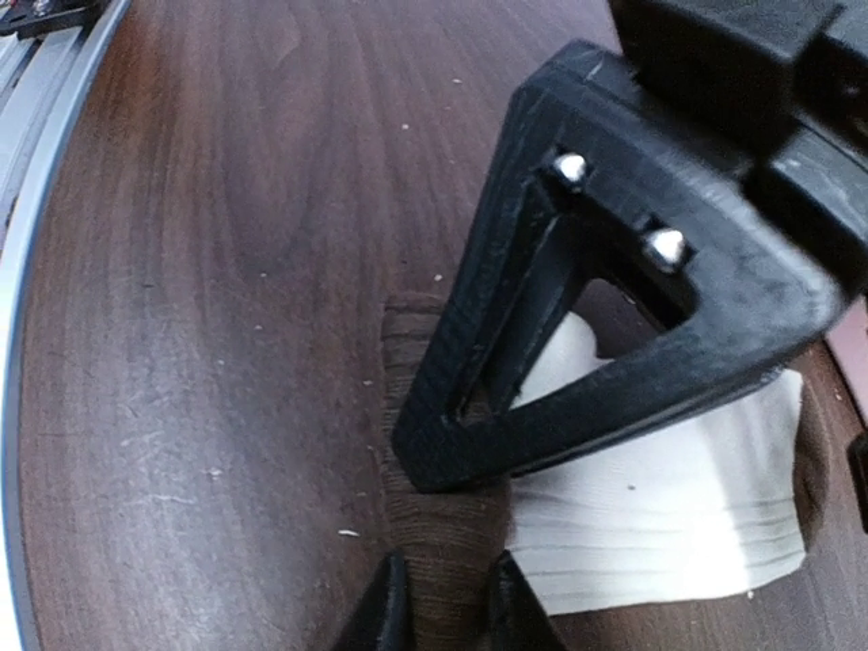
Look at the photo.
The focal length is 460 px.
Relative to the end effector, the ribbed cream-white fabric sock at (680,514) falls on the right.
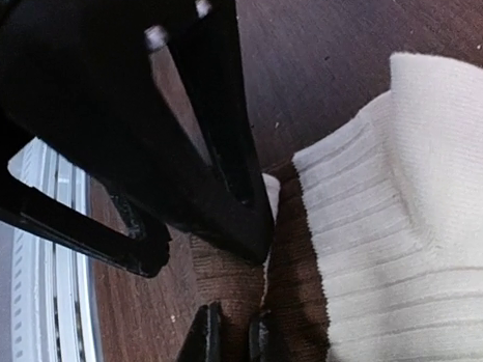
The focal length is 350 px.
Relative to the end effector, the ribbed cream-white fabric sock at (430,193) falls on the right.
